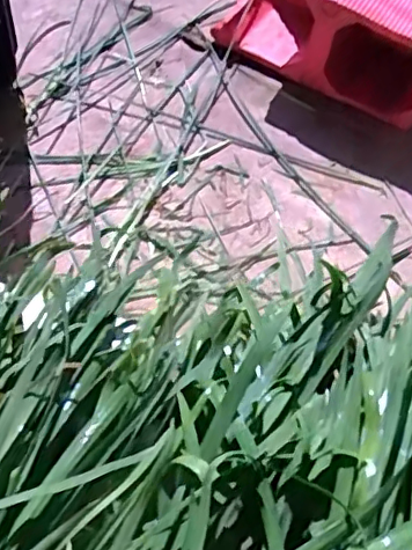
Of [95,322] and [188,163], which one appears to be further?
[188,163]

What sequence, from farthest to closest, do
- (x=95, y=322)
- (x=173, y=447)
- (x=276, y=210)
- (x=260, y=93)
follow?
1. (x=260, y=93)
2. (x=276, y=210)
3. (x=95, y=322)
4. (x=173, y=447)

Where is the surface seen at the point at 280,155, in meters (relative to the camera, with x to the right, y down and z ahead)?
(0.094, -0.149, 0.798)

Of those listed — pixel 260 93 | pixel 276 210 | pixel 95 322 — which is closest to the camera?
pixel 95 322

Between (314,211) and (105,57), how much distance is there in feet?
1.177

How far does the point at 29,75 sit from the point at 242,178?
0.315 metres

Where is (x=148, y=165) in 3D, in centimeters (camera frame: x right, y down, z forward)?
(-7.0, -13.4, 77.3)

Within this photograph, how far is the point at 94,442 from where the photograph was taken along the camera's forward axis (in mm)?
330

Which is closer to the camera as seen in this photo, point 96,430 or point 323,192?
point 96,430

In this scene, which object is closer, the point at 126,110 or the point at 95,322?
the point at 95,322

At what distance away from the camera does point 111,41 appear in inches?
34.32

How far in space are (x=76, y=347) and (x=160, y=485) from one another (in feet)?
0.294

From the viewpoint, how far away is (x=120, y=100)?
817mm

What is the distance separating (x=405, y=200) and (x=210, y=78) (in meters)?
0.302

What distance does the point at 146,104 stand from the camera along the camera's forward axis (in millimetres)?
818

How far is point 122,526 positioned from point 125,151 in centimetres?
54.1

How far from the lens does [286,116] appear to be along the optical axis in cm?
82.8

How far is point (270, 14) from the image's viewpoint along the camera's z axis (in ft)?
2.915

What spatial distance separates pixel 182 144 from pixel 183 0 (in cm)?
28.8

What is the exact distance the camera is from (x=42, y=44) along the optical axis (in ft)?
2.797

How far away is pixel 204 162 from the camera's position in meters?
0.781

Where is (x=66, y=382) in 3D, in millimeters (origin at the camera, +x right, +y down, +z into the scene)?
(-75, 57, 350)

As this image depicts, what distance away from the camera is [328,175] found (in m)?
0.789
